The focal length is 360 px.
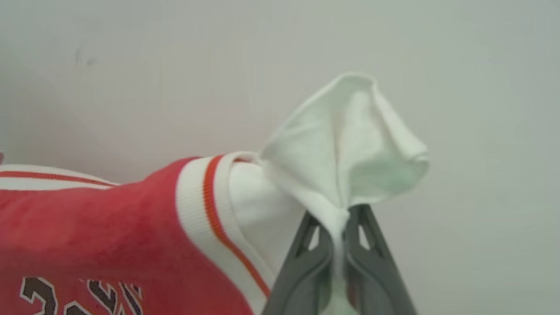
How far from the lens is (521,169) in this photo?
19.0 cm

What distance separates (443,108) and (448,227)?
78 millimetres

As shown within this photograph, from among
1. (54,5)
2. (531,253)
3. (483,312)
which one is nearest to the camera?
(531,253)

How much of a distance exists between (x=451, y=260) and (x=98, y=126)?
280 mm

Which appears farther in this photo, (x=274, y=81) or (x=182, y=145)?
(x=182, y=145)

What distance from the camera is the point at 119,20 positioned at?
26.2 centimetres

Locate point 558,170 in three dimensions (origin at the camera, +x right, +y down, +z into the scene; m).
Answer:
(0.161, 0.007, 0.183)

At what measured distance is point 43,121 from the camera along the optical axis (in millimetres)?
317

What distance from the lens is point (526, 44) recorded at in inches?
6.86

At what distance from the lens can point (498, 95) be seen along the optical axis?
185mm

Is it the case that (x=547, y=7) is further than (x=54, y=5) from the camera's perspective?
No

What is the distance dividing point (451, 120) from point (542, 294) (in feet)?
0.44

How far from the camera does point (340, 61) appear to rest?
0.21 metres

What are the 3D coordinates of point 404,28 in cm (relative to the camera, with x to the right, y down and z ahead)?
(7.0, -7.3, 19.6)

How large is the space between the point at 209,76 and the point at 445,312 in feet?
0.77

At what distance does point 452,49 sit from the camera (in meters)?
0.19

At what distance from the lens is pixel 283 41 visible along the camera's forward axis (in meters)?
0.22

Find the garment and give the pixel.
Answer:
[88,231]
